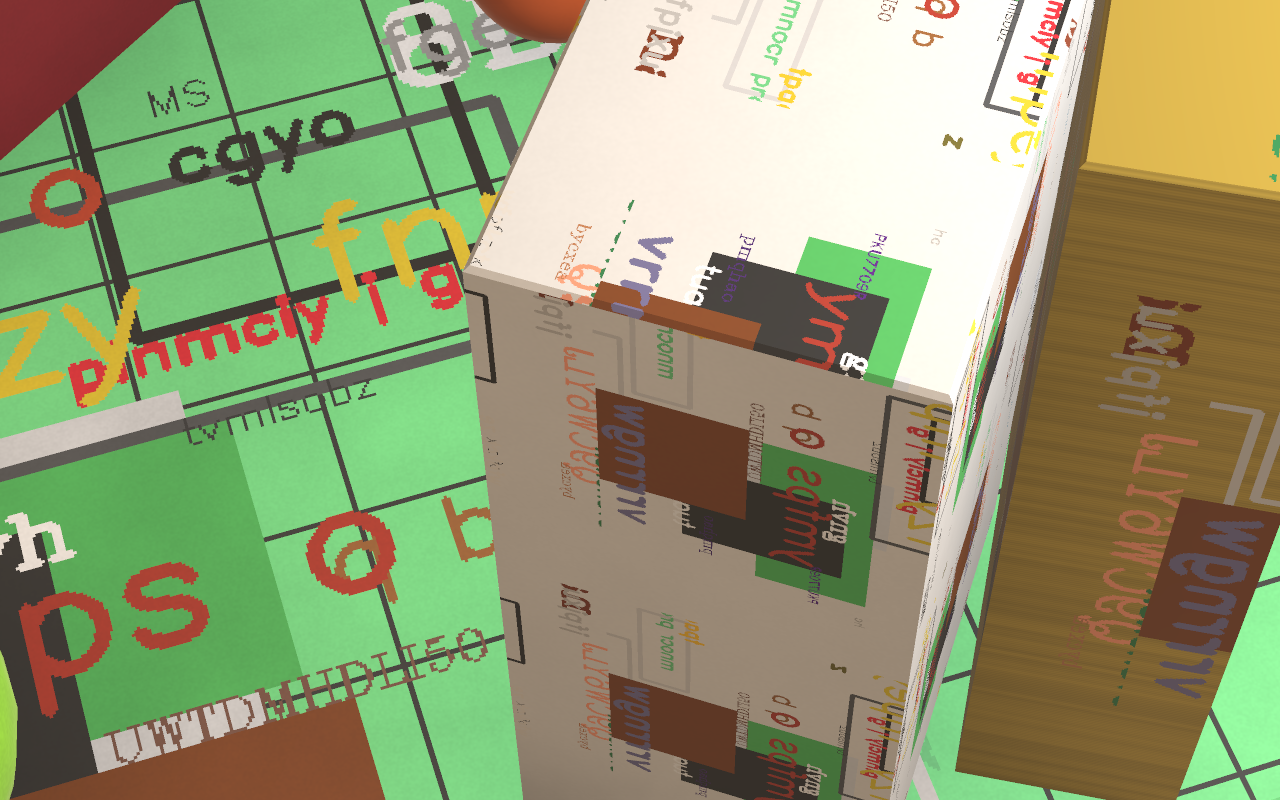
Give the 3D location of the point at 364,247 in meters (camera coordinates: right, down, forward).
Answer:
(-0.058, -0.032, 0.561)

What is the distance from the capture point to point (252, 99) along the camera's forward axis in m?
0.583

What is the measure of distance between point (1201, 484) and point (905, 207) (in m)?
0.074

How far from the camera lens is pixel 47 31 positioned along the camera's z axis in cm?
56.4

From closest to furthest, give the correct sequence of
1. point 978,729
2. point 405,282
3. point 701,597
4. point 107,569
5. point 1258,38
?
point 1258,38
point 701,597
point 978,729
point 107,569
point 405,282

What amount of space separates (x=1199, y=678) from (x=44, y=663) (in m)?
0.215

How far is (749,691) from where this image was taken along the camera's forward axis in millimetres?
424

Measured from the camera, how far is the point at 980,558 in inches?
20.43

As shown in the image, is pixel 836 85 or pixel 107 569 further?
pixel 107 569

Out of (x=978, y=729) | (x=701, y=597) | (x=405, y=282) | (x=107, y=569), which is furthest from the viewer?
(x=405, y=282)

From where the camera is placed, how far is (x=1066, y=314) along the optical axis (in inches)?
14.50

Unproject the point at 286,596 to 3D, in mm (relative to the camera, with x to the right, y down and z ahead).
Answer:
(-68, 38, 516)

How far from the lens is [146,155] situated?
0.575 meters

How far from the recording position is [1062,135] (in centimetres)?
41.0

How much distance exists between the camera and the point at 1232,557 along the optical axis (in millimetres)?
412

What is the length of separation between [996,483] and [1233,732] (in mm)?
64

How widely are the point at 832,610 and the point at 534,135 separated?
85mm

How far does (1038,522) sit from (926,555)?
49 mm

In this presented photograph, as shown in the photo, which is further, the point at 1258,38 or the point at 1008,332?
the point at 1008,332

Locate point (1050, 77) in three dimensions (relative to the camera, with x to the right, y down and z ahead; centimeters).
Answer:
(5.6, -4.4, 36.6)

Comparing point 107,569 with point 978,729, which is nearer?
point 978,729

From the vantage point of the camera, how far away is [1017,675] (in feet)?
1.502

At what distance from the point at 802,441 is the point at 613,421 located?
28 mm
